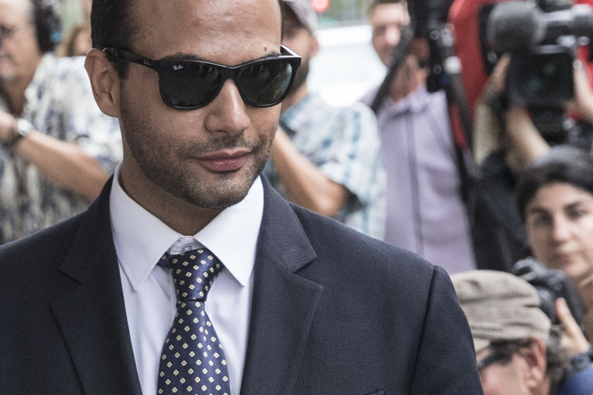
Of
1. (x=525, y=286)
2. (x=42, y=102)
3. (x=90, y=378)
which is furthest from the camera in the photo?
(x=42, y=102)

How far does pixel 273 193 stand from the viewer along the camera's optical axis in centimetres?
253

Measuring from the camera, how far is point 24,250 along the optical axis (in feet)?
8.12

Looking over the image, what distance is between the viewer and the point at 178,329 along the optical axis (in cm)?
235

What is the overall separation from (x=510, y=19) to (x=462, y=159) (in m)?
0.69

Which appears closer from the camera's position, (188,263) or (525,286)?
(188,263)

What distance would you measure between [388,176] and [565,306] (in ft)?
4.77

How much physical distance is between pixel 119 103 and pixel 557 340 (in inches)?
81.1

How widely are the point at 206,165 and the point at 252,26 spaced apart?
24cm

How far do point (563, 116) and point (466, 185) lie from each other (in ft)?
1.56

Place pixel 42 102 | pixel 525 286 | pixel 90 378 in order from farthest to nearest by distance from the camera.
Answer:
pixel 42 102, pixel 525 286, pixel 90 378

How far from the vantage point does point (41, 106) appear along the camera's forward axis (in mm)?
4934

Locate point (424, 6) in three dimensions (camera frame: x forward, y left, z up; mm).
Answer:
(5458, -470, 703)

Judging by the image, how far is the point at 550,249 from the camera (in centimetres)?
503

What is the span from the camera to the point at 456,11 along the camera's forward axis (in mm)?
5744

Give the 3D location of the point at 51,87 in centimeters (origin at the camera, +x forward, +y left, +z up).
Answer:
(494, 83, 37)

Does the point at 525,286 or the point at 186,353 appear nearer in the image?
the point at 186,353

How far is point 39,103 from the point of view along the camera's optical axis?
495 cm

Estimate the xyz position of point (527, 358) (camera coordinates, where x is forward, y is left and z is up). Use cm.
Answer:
(410, -64, -45)

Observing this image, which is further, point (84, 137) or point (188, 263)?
point (84, 137)

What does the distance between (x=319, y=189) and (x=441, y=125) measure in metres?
1.04

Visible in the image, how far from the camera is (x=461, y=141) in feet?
17.9

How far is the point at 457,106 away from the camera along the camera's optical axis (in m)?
5.45
